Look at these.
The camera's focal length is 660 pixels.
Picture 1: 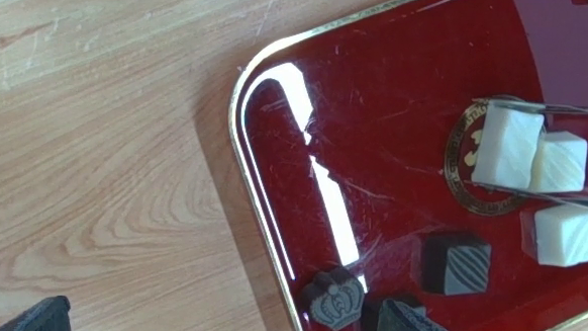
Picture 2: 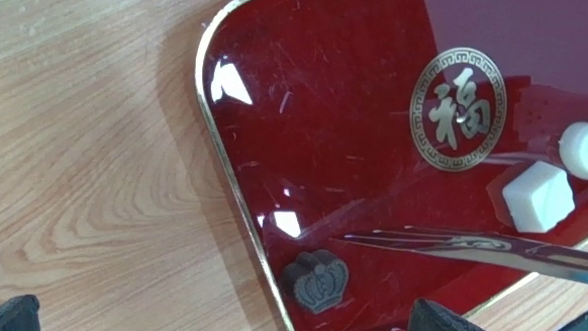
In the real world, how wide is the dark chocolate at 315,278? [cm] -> About 2.6 centimetres
